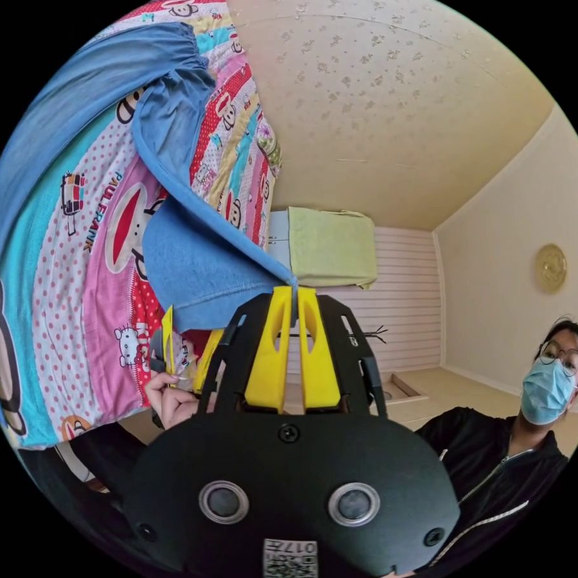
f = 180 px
Depth reading at pixel (395, 336), in feet? 7.0
Depth reading at pixel (435, 238), in feet? 6.8
Depth reading at pixel (362, 270), in feet? 7.1
